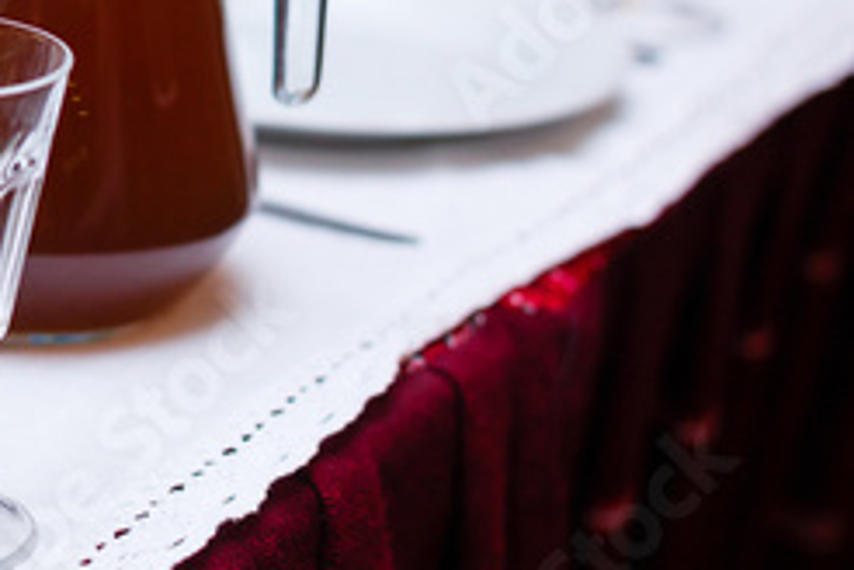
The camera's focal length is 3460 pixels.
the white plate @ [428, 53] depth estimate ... 114.1 centimeters.
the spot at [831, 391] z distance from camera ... 147.1 centimeters.
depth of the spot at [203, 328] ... 93.2 centimeters.
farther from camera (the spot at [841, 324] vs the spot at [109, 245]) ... The spot at [841, 324].
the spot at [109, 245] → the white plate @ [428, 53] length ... 27.6 centimeters.
